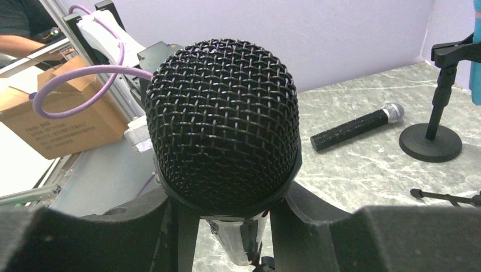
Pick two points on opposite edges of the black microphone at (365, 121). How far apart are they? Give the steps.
Real size ≈ 22.8 cm
Opposite edges: (311, 142), (403, 108)
Apparent size = √((403 - 311)² + (142 - 108)²) = 98 px
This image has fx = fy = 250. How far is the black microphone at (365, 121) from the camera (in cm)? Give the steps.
Depth = focal length · real size / apparent size = 250 · 22.8 / 98 = 58.2 cm
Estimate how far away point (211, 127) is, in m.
0.063
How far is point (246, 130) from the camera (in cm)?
6.4
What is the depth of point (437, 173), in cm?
47.6
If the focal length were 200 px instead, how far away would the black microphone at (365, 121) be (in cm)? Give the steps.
Depth = focal length · real size / apparent size = 200 · 22.8 / 98 = 46.5 cm
